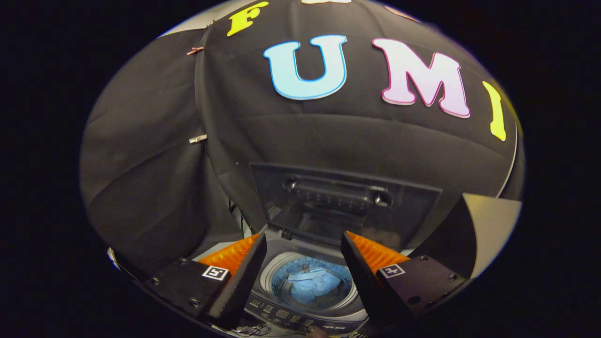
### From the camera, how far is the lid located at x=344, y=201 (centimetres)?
Approx. 24.6 cm

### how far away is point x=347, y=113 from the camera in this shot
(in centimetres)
Approx. 47.2 cm

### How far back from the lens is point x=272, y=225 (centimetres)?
Approx. 39.9 cm

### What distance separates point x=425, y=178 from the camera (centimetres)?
Approx. 46.2 cm

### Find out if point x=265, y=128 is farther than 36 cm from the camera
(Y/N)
Y

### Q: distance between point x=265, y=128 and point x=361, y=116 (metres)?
Approx. 0.401 m

